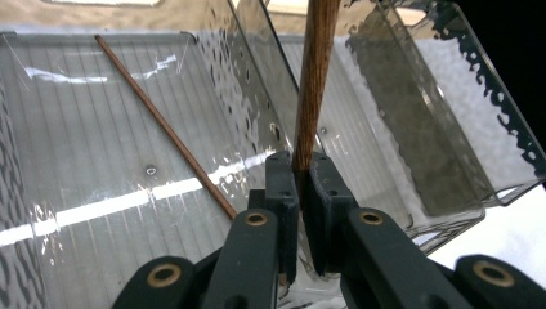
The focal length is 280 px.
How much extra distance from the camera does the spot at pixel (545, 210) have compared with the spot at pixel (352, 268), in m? around 0.375 m
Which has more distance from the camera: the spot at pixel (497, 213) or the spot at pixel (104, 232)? the spot at pixel (497, 213)
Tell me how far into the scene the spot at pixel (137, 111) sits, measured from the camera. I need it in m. around 0.224 m
